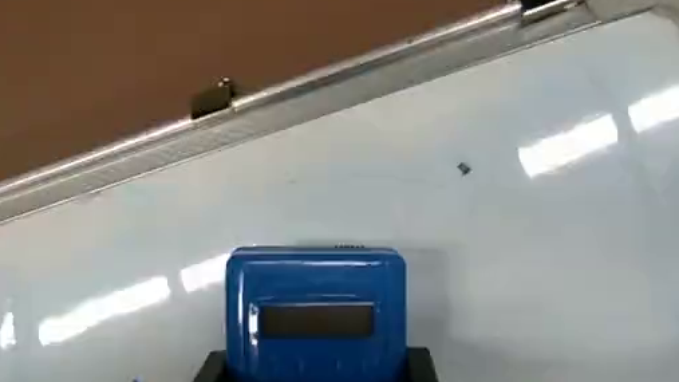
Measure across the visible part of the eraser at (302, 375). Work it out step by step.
True span ~ 4.3 cm
Opposite edges: (236, 376), (400, 375)
Span in pixels = sqrt((400 - 236)**2 + (376 - 375)**2) = 164 px
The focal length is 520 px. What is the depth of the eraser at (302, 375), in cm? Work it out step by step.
Depth = focal length * true span / span in pixels = 520 * 4.3 / 164 = 13.6 cm
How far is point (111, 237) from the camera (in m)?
0.20
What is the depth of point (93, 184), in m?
0.20
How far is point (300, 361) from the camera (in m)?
0.14
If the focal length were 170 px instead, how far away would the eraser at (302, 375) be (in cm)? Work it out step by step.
Depth = focal length * true span / span in pixels = 170 * 4.3 / 164 = 4.5 cm
